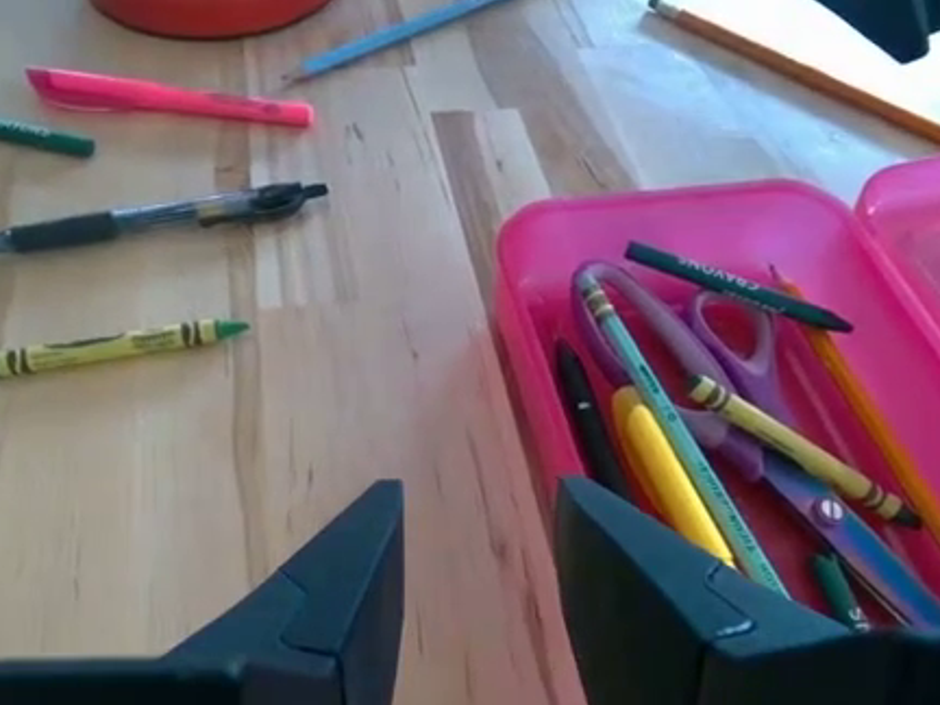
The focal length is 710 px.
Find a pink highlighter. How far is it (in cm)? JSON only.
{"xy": [75, 90], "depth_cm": 32.6}
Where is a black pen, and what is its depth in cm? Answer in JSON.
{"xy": [273, 201], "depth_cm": 29.5}
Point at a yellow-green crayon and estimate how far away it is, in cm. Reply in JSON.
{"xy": [31, 360], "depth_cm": 24.8}
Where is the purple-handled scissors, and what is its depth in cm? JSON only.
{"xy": [747, 373], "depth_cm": 25.3}
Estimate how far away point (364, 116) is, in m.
0.338
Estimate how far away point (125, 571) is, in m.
0.214
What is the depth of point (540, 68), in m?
0.366
